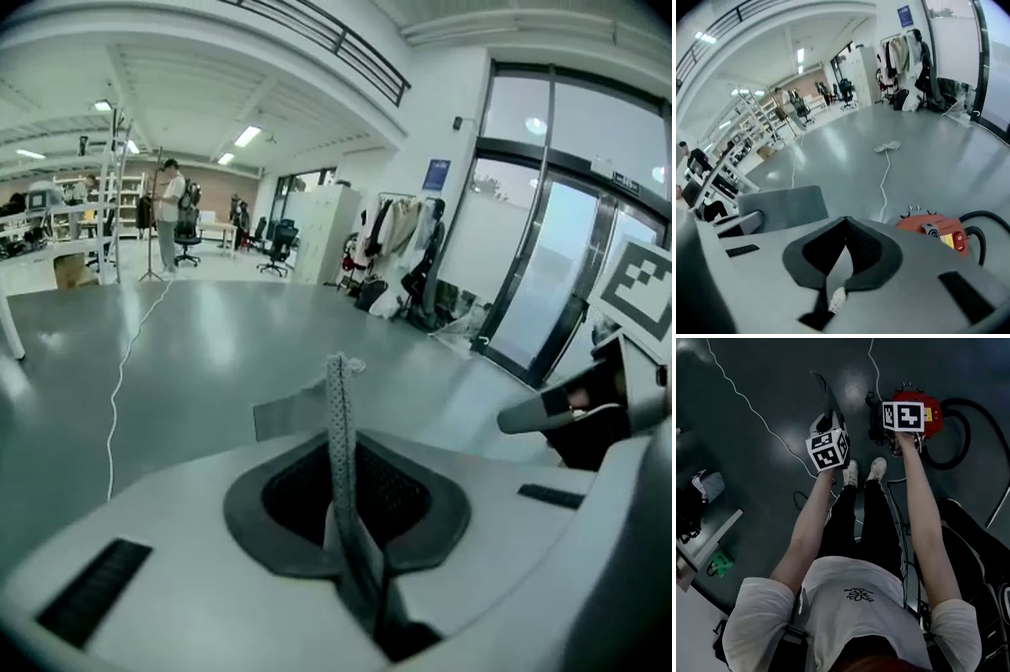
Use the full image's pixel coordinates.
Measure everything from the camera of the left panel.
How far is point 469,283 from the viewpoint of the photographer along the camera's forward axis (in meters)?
2.279

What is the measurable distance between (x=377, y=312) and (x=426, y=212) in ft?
4.288

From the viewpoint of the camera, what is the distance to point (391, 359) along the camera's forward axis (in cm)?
150.1

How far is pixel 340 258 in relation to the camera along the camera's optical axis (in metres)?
3.370

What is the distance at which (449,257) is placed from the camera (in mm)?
2402

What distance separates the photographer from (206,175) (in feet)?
14.052

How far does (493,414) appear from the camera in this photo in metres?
1.160

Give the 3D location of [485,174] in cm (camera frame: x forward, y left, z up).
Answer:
(175.2, -192.7, 209.2)

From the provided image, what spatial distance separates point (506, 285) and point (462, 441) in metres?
2.057

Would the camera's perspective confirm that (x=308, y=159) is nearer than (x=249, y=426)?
No

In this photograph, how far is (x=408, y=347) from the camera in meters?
1.794

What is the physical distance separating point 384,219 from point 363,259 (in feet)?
1.931

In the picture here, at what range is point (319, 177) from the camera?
12.725 ft

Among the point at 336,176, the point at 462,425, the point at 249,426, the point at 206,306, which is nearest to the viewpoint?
the point at 249,426

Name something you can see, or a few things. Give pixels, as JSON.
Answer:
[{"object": "tall glass doors", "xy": [578, 263]}]

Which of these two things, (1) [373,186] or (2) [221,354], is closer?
(2) [221,354]

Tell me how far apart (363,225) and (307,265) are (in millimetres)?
1378

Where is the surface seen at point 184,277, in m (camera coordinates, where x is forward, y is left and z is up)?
(2.631, 2.373, 0.908)
